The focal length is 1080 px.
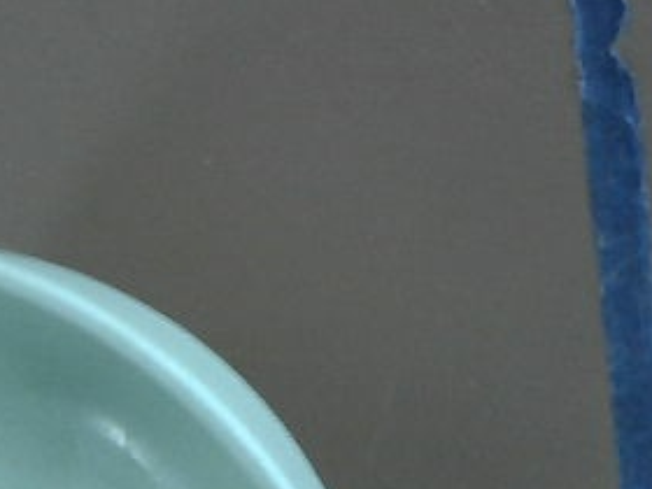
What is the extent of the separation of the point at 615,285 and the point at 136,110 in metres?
0.09

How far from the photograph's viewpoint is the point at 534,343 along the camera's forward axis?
0.20 m

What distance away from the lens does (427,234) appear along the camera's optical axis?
199mm

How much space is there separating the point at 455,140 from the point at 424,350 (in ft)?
0.13

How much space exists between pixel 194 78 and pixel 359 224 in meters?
0.04

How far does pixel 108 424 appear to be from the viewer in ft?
0.64

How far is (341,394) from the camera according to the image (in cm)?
20.7

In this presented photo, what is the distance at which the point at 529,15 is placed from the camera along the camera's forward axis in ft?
0.62

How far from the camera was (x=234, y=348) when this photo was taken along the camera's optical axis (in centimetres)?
20.8

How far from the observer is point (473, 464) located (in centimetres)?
20.5

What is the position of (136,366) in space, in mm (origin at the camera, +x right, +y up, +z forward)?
(-33, -21, 190)

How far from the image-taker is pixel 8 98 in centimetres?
20.7

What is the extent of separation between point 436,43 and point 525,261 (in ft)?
0.14

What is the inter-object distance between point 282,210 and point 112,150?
0.04m

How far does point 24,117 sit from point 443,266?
8.6cm

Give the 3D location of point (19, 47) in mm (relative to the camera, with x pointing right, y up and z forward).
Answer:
(-60, 38, 205)

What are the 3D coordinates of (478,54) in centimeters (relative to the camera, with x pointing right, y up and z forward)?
(2.8, 3.4, 19.3)

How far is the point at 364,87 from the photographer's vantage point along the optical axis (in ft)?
0.65
